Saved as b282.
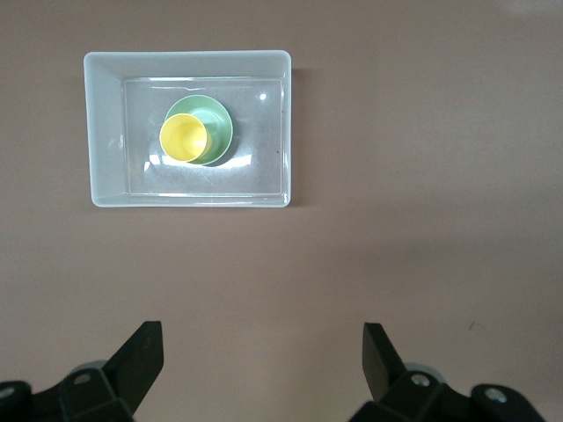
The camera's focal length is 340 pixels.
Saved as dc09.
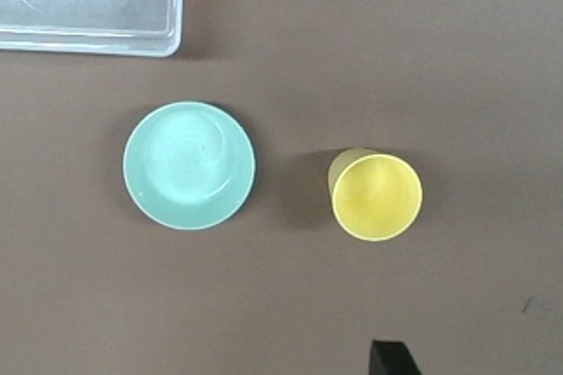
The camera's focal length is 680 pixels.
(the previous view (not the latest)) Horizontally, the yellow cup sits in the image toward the left.
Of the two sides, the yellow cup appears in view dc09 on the right.
